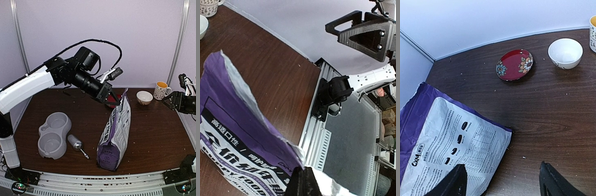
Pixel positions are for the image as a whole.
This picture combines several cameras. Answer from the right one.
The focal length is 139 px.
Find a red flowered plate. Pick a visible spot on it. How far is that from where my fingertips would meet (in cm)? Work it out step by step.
Where the fingertips would meet: at (502, 171), depth: about 9.2 cm
Red flowered plate: at (514, 64), depth: about 54.4 cm
Ahead = object depth - fingertip depth = 54.4 - 9.2 = 45.2 cm
Right of the fingertips: about 5.5 cm
Down from the fingertips: about -18.3 cm
Total distance = sqrt(ahead^2 + right^2 + down^2) = sqrt(45.2^2 + 5.5^2 + (-18.3)^2) = 49.1 cm
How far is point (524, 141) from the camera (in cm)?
40.0
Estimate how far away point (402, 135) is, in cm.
18.2
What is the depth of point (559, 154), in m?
0.336
